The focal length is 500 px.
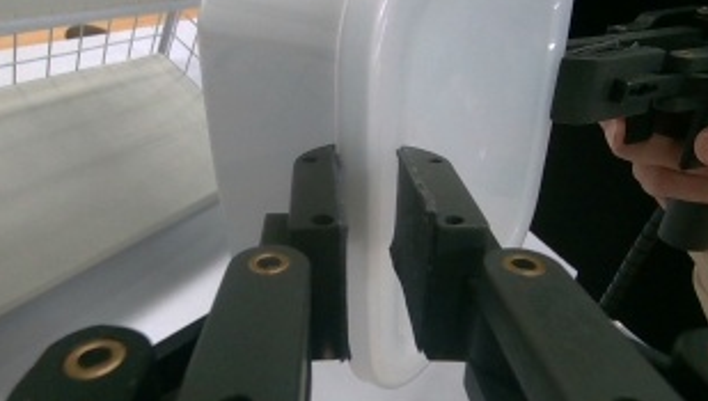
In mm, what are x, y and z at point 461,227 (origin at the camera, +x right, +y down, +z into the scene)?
(17, 4, 78)

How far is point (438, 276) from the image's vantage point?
0.263ft

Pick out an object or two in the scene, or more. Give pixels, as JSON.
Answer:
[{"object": "tub", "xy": [422, 74]}]

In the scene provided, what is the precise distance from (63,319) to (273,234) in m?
0.264

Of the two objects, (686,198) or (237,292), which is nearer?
(237,292)

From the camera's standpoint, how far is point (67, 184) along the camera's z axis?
325 mm

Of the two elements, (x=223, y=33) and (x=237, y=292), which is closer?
(x=237, y=292)

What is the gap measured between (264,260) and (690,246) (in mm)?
258

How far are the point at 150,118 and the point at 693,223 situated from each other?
0.373 meters

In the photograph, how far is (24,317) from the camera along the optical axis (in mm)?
274

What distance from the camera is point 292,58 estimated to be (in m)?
0.117

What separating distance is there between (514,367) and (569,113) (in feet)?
0.485

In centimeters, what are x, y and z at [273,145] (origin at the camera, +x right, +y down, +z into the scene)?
(-2.2, -1.5, 13.2)

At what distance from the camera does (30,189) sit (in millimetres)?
310

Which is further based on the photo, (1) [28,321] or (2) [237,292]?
(1) [28,321]

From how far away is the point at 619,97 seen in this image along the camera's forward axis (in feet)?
0.600

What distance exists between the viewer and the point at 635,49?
0.188 meters

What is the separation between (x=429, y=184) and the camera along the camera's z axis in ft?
0.302
